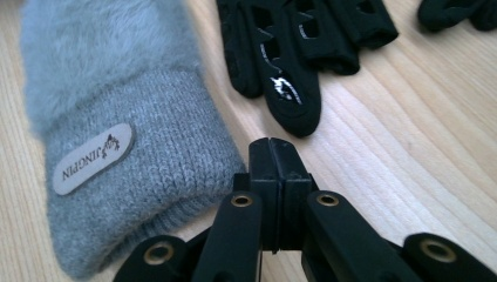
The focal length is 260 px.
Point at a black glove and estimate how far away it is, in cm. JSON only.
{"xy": [291, 38], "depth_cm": 13.6}
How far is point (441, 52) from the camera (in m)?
0.148
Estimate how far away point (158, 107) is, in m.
0.122
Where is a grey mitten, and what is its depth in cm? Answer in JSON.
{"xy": [109, 49], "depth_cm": 13.6}
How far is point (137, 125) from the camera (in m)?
0.118
